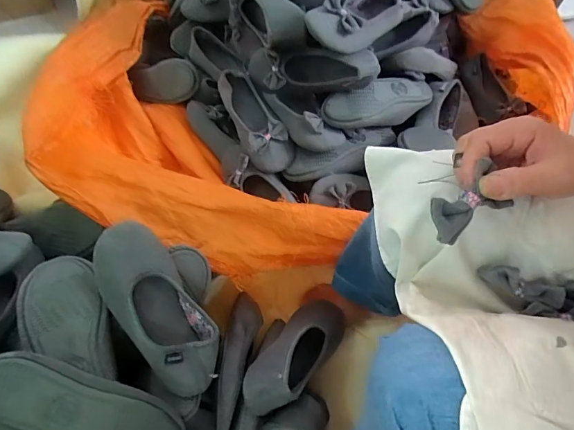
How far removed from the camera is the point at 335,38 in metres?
0.67

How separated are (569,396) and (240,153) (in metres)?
0.63

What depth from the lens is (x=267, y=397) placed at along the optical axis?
519 millimetres

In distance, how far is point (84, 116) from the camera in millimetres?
782

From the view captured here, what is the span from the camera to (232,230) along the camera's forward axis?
64.0 centimetres

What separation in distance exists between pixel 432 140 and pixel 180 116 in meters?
0.54

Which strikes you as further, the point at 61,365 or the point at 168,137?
the point at 168,137

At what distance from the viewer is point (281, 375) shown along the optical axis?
526 millimetres

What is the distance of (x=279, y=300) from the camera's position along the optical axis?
764 millimetres

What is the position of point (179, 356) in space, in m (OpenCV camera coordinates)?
(-0.139, 0.183, 0.501)

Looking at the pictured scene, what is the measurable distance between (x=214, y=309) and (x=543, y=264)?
0.54 m

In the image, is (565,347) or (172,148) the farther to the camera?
(172,148)

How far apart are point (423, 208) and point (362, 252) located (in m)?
0.22

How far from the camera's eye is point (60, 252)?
2.208ft

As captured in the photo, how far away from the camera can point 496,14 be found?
96.2 cm

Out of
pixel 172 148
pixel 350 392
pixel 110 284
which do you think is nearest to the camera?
pixel 110 284

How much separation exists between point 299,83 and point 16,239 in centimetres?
54.9

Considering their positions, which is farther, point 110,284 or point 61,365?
point 110,284

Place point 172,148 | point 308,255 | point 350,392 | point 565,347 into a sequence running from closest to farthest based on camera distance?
1. point 565,347
2. point 308,255
3. point 350,392
4. point 172,148

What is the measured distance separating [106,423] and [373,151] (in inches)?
16.44

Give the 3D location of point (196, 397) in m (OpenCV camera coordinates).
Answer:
(-0.118, 0.239, 0.505)

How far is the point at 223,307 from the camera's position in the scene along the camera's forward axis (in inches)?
28.18

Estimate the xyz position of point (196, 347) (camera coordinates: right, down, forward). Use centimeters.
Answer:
(-11.8, 17.4, 50.6)
